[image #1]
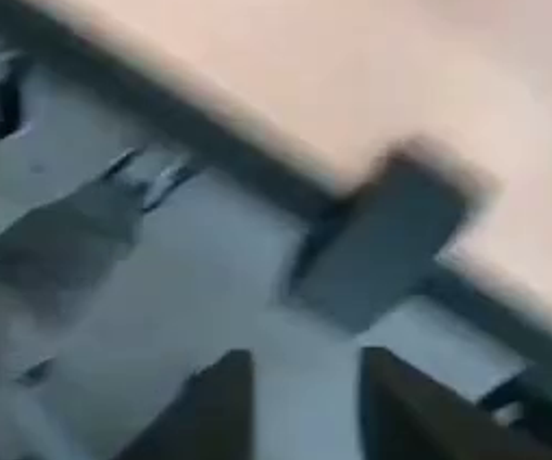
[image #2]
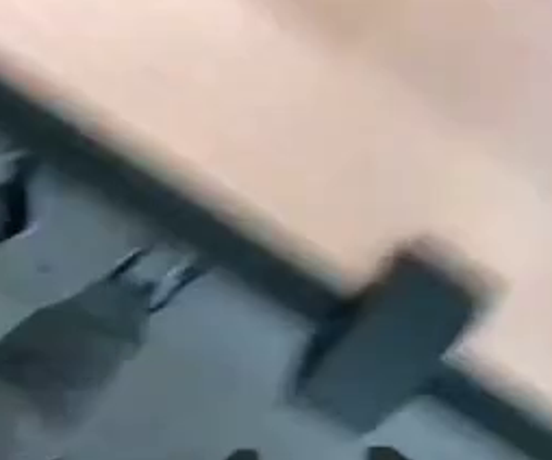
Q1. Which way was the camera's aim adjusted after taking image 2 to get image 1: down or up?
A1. down

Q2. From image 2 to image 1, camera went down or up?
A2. down

